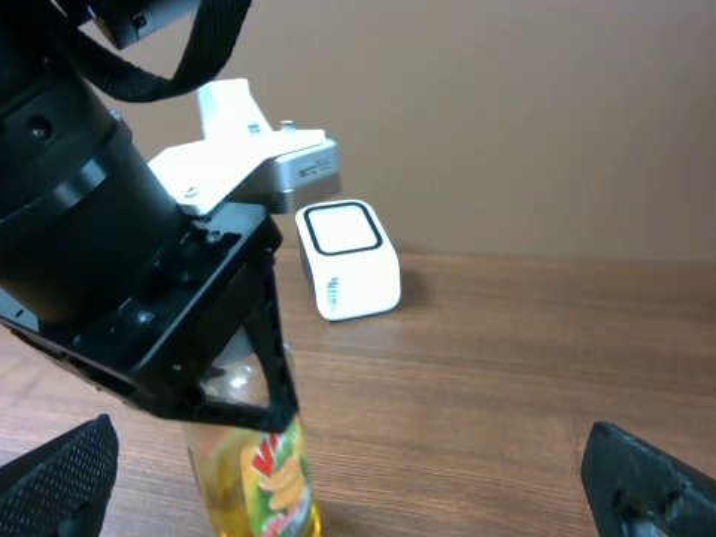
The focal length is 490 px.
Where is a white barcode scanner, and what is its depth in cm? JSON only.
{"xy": [349, 258], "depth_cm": 48.3}
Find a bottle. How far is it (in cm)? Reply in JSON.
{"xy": [251, 463], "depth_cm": 21.3}
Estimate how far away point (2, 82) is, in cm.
10.6
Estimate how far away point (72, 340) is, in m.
0.136
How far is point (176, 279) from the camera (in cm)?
14.1
